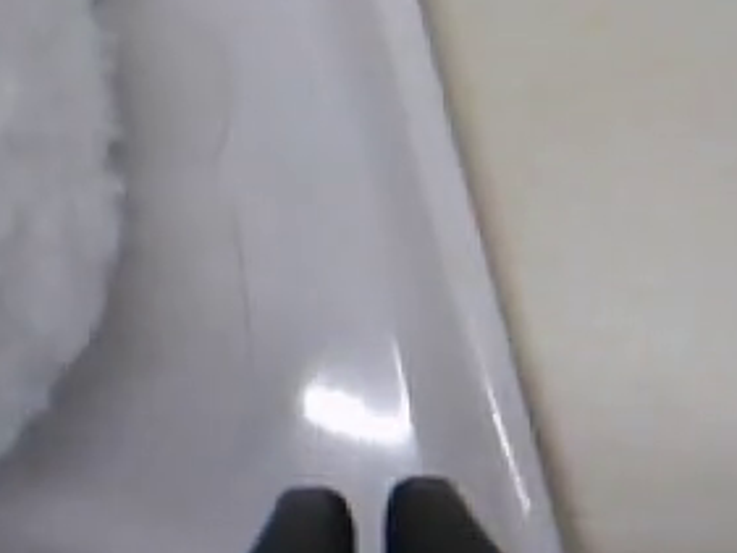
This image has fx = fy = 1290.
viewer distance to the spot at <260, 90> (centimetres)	23.2
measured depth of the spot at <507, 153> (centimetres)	21.8
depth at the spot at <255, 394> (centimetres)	22.3
